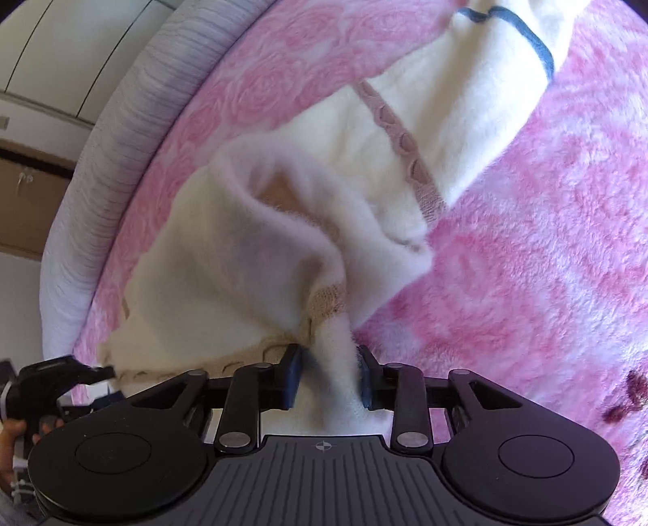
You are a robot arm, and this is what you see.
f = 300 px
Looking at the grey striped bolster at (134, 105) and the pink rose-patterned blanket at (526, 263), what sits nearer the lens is the pink rose-patterned blanket.
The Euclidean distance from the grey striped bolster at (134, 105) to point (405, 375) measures 23.0 inches.
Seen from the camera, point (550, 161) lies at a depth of 5.2 inches.
